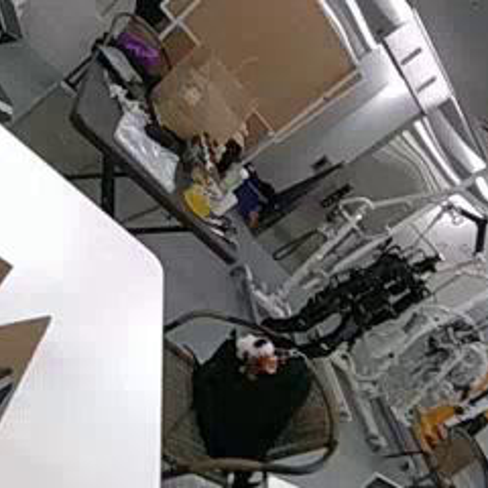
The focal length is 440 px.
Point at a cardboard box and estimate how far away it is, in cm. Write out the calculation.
Pixel: (202, 100)
Endpoints: (170, 71), (235, 135)
Apparent span = sqrt((235 - 170)**2 + (135 - 71)**2) = 91 px
Physical span ~ 38.3 cm
Depth = focal length * physical span / apparent span = 440 * 38.3 / 91 = 185.2 cm
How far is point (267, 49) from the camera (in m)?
3.338
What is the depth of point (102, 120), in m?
1.331
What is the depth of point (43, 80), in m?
3.141
